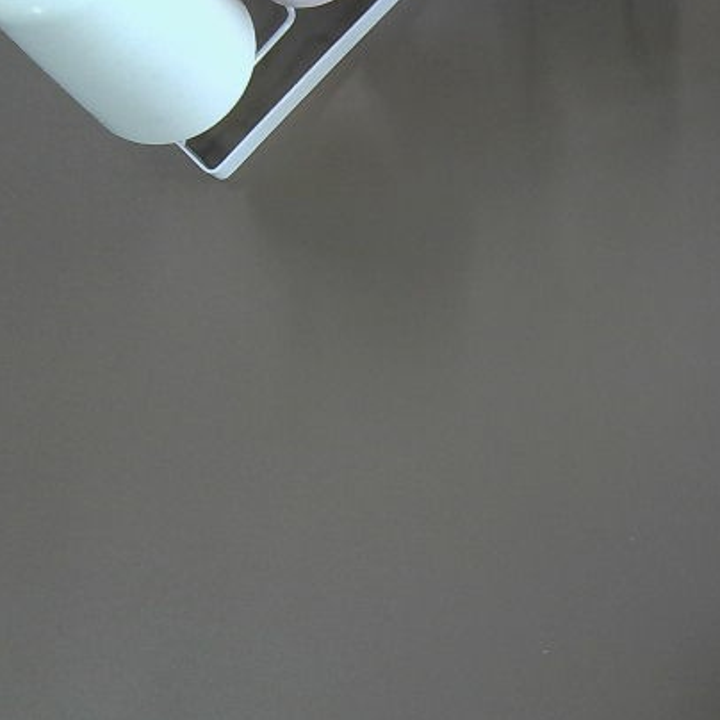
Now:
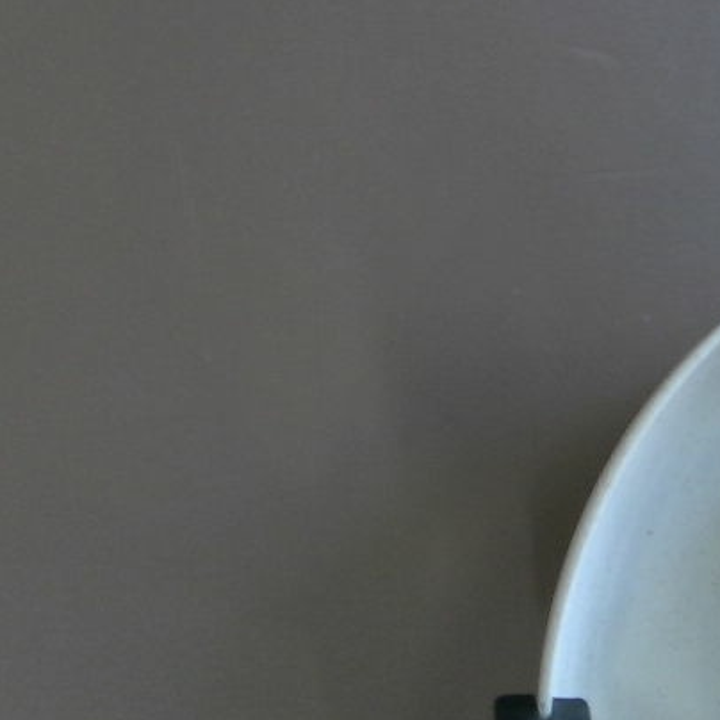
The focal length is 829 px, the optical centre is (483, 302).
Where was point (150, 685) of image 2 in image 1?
[715, 677]
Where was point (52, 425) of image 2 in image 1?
[702, 553]
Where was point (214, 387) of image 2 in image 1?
out of view
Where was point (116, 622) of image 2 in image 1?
[708, 646]
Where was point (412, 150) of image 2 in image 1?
out of view
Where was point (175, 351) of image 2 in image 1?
out of view
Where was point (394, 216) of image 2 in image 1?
out of view
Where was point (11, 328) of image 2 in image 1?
[695, 508]
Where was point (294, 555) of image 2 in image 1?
out of view
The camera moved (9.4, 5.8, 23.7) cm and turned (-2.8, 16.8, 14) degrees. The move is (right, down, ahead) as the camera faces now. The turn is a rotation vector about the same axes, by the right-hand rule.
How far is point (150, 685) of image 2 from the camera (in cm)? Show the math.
Match in image 1: (715, 677)
Lens distortion: small
With the camera's turn undone = (715, 677) rotated by (2.8, -16.8, -14) degrees = (539, 578)
Disparity in x = 539 - 150 = 389 px
Pixels from centre = 539 - 483 = 56 px
Depth = (focal length * move right - pixels from centre * move ahead) / disparity = (829 * 9.4 - 56 * 23.7) / 389 = (7792.6 - 1327.2) / 389 = 6465.4 / 389 = 16.6 cm
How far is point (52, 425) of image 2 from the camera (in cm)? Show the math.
Match in image 1: (702, 553)
Lens distortion: small
With the camera's turn undone = (702, 553) rotated by (2.8, -16.8, -14) degrees = (501, 472)
Disparity in x = 501 - 52 = 449 px
Pixels from centre = 501 - 483 = 18 px
Depth = (focal length * move right - pixels from centre * move ahead) / disparity = (829 * 9.4 - 18 * 23.7) / 449 = (7792.6 - 426.6) / 449 = 7366 / 449 = 16.4 cm
